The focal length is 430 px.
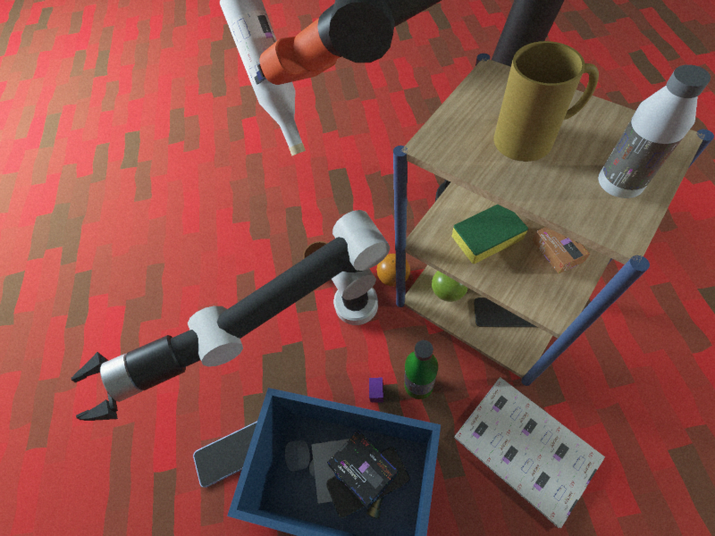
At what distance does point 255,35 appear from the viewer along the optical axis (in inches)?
31.49

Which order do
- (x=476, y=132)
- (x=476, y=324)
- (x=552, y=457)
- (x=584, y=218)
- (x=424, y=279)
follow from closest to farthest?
(x=584, y=218)
(x=476, y=132)
(x=552, y=457)
(x=476, y=324)
(x=424, y=279)

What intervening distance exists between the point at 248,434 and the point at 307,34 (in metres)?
0.750

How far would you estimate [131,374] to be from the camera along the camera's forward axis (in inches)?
28.59

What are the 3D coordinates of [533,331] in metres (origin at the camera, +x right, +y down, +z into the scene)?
(0.375, 0.136, 0.927)

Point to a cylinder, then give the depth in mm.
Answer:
(297,456), 808 mm

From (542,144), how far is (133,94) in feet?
4.656

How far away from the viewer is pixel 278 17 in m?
1.606

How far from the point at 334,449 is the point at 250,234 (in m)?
0.586

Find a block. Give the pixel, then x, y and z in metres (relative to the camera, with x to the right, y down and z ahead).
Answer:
[375,389], at (0.037, 0.244, 0.867)

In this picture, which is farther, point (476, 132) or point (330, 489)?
point (330, 489)

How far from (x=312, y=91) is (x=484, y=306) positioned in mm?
888

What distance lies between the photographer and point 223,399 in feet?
3.041

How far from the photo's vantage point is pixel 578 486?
2.563 feet

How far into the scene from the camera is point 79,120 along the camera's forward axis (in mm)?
1418

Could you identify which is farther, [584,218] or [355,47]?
[355,47]

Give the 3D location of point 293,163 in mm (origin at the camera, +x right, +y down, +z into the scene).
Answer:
(-183, -301, 1243)

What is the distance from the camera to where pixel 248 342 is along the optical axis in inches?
38.82

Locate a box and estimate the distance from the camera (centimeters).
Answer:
(363, 468), 73.5 centimeters

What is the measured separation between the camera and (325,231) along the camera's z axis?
3.663 feet

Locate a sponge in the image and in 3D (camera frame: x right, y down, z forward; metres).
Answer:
(489, 232), at (0.224, -0.060, 0.739)
